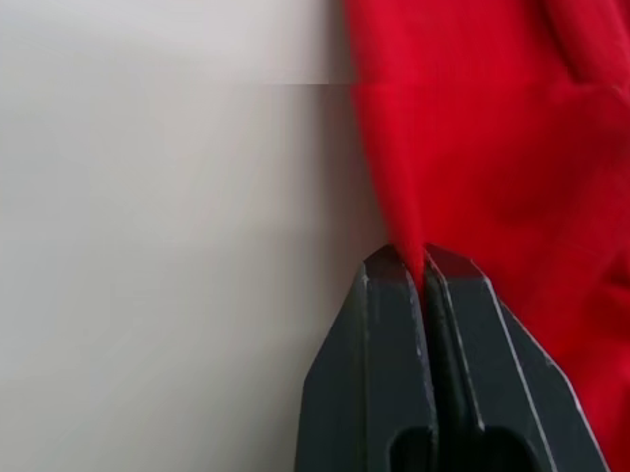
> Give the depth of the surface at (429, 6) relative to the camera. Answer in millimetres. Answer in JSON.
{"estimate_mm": 152}
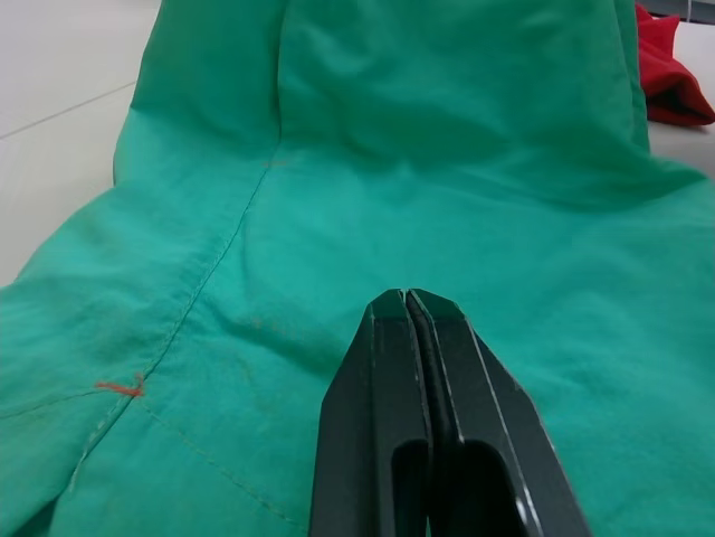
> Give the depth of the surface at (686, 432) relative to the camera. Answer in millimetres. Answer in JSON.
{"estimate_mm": 91}
